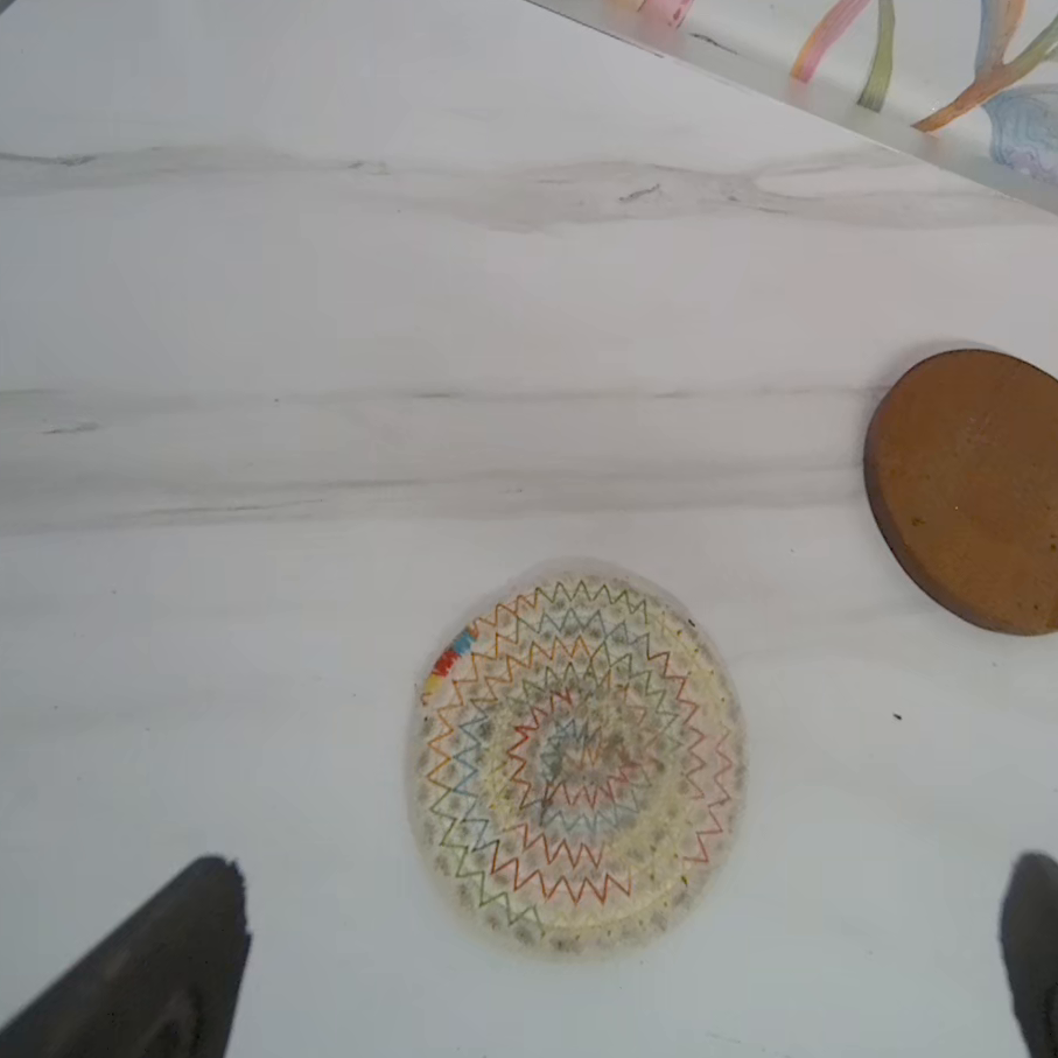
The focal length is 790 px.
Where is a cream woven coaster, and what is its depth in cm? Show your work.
Position in the image: (577, 762)
Edges: (410, 758), (744, 758)
Span in pixels = 744 − 410 = 334 px
Physical span ≈ 10.3 cm
Distance from the camera = focal length × physical span / span in pixels = 790 × 10.3 / 334 = 24.4 cm
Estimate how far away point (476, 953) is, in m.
0.219
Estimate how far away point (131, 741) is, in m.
0.226
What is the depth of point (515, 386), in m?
0.292
